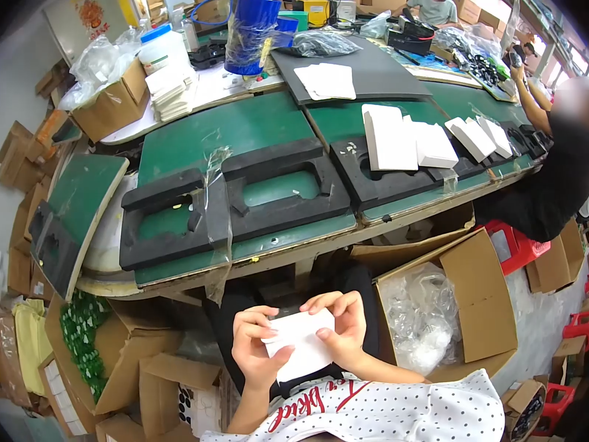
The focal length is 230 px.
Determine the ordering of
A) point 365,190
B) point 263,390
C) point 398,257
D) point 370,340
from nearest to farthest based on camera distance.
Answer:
point 263,390 → point 365,190 → point 370,340 → point 398,257

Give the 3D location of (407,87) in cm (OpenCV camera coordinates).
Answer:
(30.9, -36.6, 48.3)

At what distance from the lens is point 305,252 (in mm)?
468

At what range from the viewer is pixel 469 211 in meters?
0.963

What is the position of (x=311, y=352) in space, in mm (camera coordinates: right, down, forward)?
(22, 164, 249)

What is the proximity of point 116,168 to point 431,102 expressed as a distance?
2.880 ft

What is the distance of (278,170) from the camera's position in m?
0.371

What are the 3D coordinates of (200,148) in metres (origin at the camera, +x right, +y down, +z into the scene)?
(-0.199, -0.156, 0.434)

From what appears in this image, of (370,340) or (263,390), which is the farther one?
(370,340)

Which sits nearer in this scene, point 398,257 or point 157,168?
point 157,168

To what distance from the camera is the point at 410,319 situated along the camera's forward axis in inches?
32.48

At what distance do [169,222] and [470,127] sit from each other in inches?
27.03

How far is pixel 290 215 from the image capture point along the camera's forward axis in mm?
331

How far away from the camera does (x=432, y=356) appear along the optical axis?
2.234 feet

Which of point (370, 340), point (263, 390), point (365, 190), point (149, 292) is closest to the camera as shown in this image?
point (263, 390)

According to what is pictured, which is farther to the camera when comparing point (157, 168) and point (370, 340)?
point (370, 340)

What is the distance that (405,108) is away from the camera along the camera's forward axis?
0.484 m

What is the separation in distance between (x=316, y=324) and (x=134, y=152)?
0.653 m

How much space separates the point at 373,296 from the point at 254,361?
17.63 inches

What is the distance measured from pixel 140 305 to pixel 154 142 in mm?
643

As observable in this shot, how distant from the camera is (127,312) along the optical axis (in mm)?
637

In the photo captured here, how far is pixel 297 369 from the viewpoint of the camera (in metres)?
0.261

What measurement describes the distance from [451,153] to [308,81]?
0.356 meters
